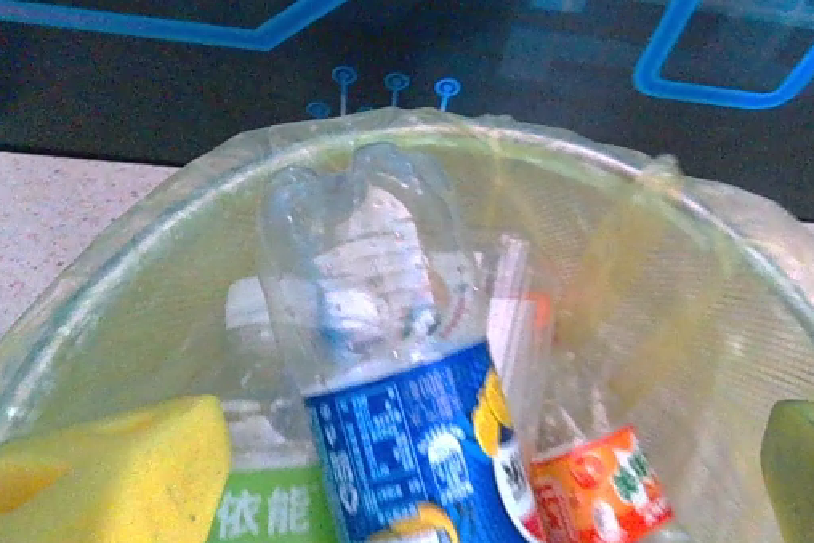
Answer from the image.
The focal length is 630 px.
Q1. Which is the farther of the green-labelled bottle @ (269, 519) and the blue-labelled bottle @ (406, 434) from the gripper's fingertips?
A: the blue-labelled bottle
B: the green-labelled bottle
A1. B

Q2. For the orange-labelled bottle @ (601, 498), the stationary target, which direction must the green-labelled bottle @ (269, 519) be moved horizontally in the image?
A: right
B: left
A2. A

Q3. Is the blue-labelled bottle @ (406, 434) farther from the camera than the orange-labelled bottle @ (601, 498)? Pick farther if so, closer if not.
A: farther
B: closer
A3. B

